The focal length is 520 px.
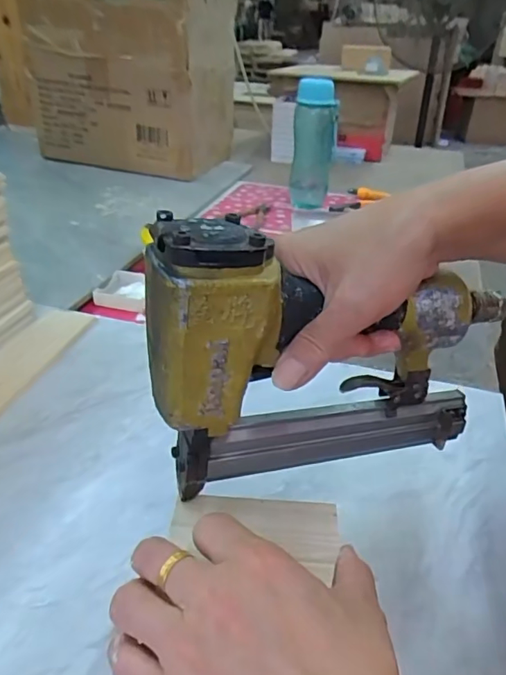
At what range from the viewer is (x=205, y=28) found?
1058 mm

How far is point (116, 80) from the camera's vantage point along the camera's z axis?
108.1 cm

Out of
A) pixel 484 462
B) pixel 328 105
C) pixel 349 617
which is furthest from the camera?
pixel 328 105

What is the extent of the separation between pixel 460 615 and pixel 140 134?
1.06 m

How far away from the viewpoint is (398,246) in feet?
0.85

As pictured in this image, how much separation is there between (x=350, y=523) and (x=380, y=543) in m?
0.03

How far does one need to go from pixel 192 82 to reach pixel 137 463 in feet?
2.97

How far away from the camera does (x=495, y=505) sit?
0.41 meters

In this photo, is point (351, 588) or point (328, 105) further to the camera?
point (328, 105)

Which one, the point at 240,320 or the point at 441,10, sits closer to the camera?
the point at 240,320

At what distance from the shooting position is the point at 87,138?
1.17 metres

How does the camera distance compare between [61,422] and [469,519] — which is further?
[61,422]

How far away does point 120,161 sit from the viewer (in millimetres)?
1181

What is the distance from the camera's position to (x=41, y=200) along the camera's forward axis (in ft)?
3.14

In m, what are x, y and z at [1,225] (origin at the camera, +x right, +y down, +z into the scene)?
(-0.257, -0.115, 0.546)

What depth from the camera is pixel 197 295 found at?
0.774 ft

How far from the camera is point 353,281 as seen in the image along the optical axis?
0.854ft

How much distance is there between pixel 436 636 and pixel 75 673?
8.57 inches

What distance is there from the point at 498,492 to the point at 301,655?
27.9cm

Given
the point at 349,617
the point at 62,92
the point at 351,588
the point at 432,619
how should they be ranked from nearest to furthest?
the point at 349,617 → the point at 351,588 → the point at 432,619 → the point at 62,92

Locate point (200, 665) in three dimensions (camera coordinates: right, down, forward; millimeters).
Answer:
(-21, 134, 214)

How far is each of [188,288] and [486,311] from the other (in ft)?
0.70

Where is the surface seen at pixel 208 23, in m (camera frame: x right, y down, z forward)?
(-0.090, -0.640, 1.064)
